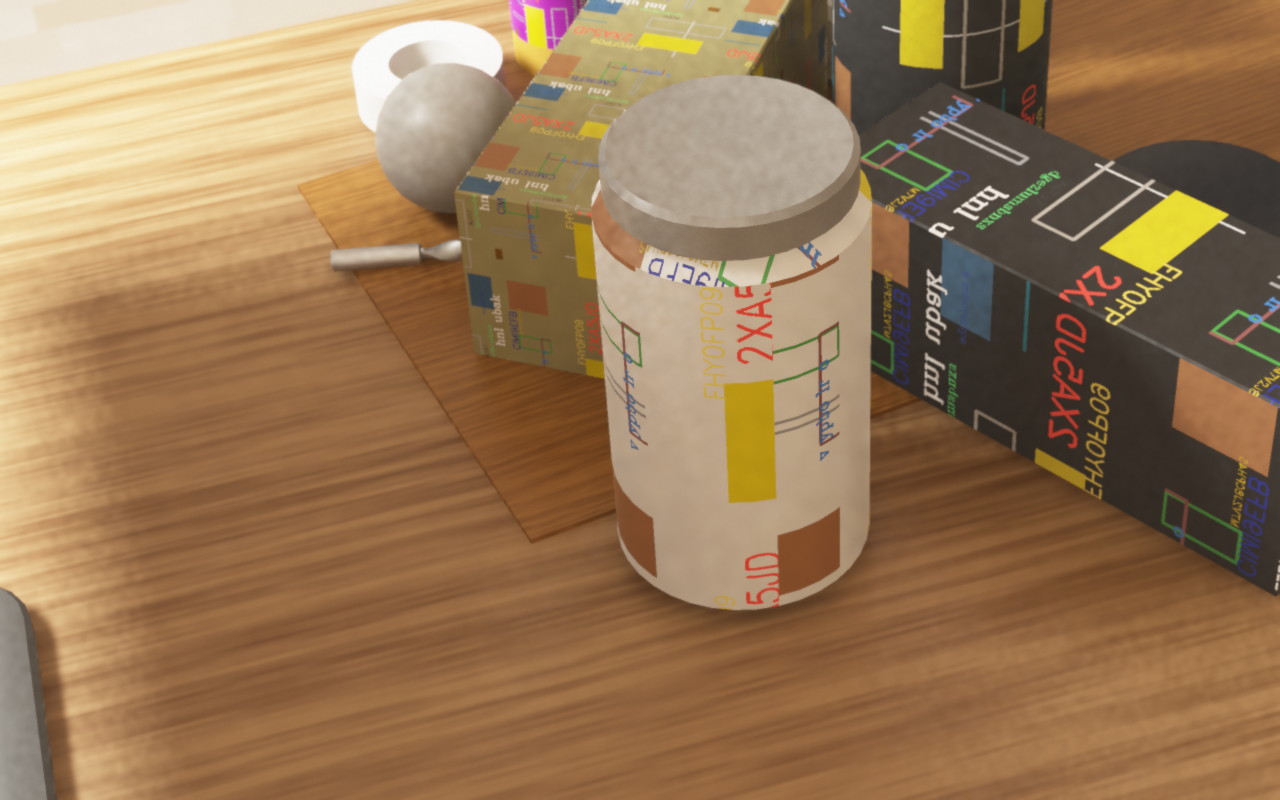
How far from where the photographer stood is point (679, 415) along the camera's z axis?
723 mm

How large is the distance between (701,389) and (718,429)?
16mm

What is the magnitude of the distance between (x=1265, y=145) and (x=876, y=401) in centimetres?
21.4

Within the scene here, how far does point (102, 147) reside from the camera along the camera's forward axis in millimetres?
999

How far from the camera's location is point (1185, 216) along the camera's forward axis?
31.43 inches

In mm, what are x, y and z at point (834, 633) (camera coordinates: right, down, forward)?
(61, 73, 772)

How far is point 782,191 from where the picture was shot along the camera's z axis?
2.251 ft

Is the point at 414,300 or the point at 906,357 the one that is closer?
the point at 906,357

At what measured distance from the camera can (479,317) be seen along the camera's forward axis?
86.9 centimetres

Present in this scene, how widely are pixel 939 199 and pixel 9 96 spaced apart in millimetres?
427

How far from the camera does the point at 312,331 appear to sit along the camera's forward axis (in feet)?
2.956

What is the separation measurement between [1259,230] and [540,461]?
0.814 ft

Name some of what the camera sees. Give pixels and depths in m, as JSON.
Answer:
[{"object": "ball", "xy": [438, 130], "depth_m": 0.908}]

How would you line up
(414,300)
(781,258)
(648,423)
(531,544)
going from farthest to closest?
(414,300) → (531,544) → (648,423) → (781,258)

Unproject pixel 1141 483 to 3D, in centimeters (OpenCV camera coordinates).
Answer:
(16.0, 2.7, 78.8)

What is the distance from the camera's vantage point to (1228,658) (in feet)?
2.475

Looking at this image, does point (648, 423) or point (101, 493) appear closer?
point (648, 423)

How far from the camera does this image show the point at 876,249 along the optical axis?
82.6 centimetres
